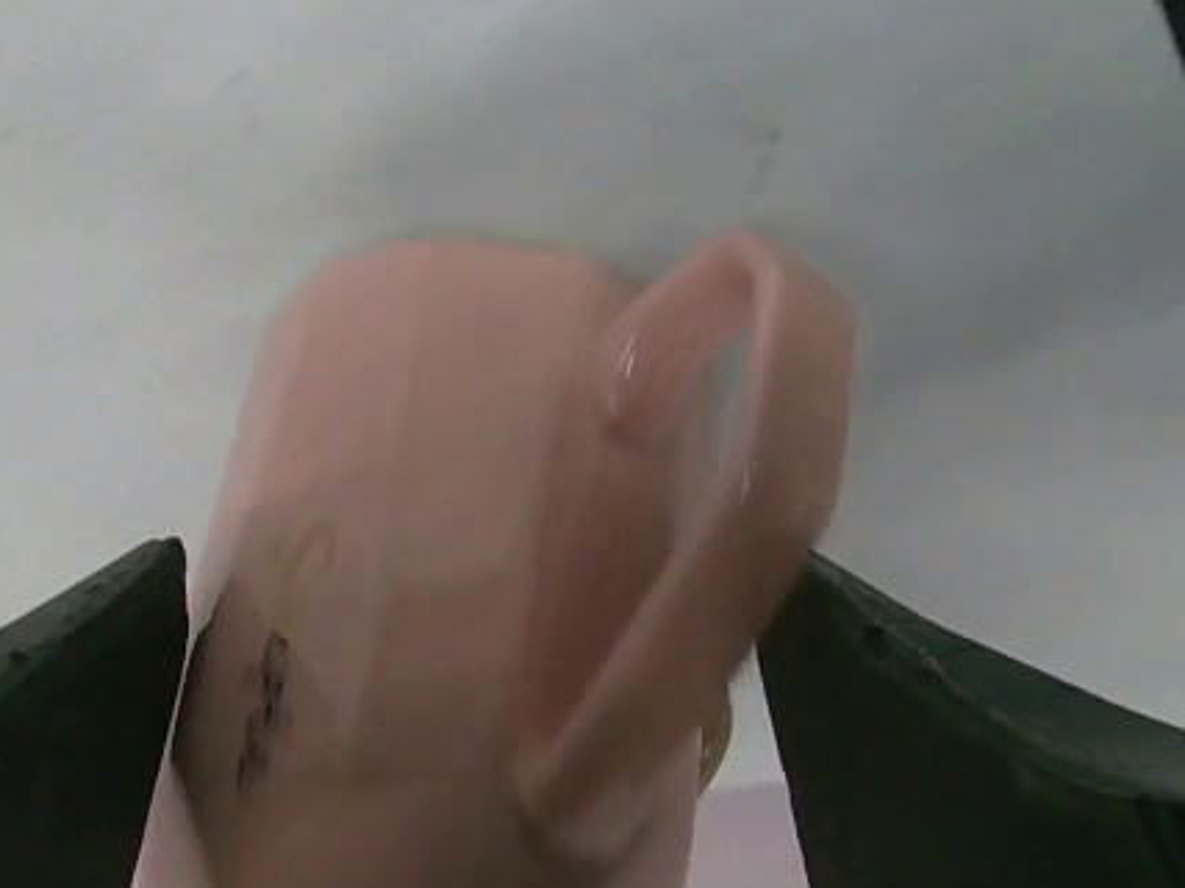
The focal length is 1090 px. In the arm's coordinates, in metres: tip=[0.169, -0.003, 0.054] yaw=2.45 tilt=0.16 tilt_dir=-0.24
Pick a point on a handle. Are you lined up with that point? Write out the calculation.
Handle: pixel (595, 770)
Going straight down, the gripper lands at: (470, 553)
Gap right in the picture ≈ 0.019 m
Gap up in the picture ≈ 0.012 m, ignoring height (the point only appears below the landing spot because of the viewpoint)
Picture right, in the arm's axes = (cos(yaw), sin(yaw)) = (cos(2.45), sin(2.45)) = (-0.770, 0.638)
Picture up, in the arm's axes = (-sin(yaw), cos(yaw)) = (-0.638, -0.770)
Move = gap right × picture right + gap up × picture up = 0.019 × (-0.770, 0.638) + 0.012 × (-0.638, -0.770) = (-0.022, 0.003) m
Goal = tip + move = (0.169, -0.003) + (-0.022, 0.003) = (0.147, 0.000) m
Distance to move = √((-0.022)² + 0.003²) = 0.022 m
Lined up (within 0.02 m)? 0.022 ≥ 0.02, so no
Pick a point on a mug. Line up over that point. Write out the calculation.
Mug: pixel (489, 575)
Going straight down, the gripper lands at: (470, 553)
Gap right in the picture ≈ 0.004 m
Gap up in the picture ≈ 0.017 m, ignoring height (the point only appears below the landing spot because of the viewpoint)
Picture right, in the arm's axes = (cos(yaw), sin(yaw)) = (cos(2.45), sin(2.45)) = (-0.770, 0.638)
Picture up, in the arm's axes = (-sin(yaw), cos(yaw)) = (-0.638, -0.770)
Move = gap right × picture right + gap up × picture up = 0.004 × (-0.770, 0.638) + 0.017 × (-0.638, -0.770) = (-0.014, -0.011) m
Goal = tip + move = (0.169, -0.003) + (-0.014, -0.011) = (0.155, -0.014) m
Distance to move = √((-0.014)² + (-0.011)²) = 0.018 m
Lined up to begin with (within 0.02 m)? 0.018 < 0.02, so yes
